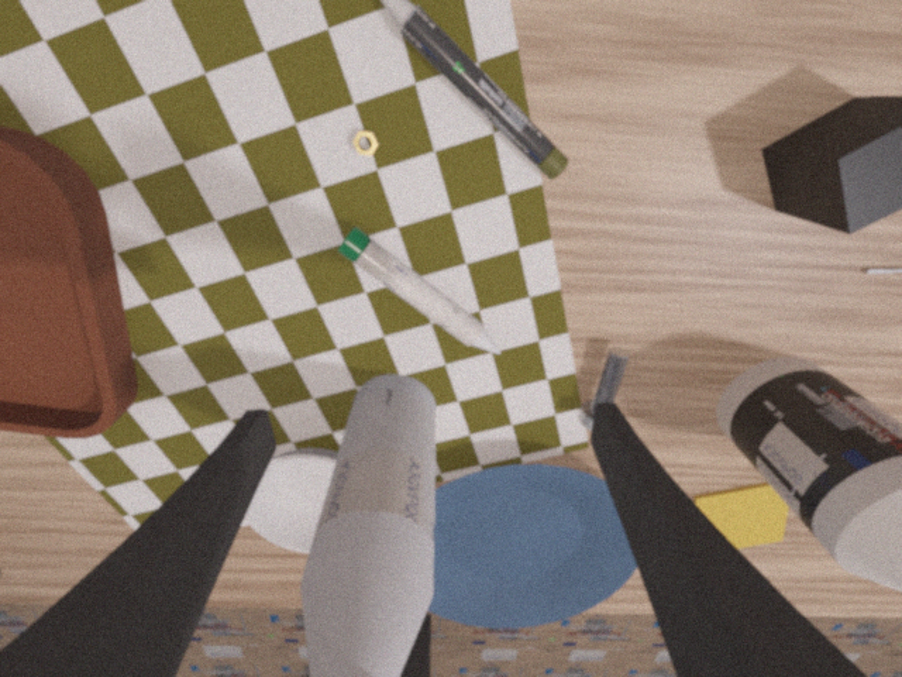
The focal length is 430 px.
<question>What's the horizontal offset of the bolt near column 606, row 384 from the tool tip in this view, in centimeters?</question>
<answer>9.6 cm to the right</answer>
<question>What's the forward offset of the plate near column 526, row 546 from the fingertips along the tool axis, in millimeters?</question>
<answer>Around 109 mm</answer>
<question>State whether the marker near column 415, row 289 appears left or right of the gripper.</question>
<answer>Left</answer>
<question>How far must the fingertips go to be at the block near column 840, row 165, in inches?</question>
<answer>Around 7.2 in</answer>
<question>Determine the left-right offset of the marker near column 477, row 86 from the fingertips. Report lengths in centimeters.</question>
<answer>1.7 cm to the right</answer>
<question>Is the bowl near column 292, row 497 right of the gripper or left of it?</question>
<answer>Left</answer>
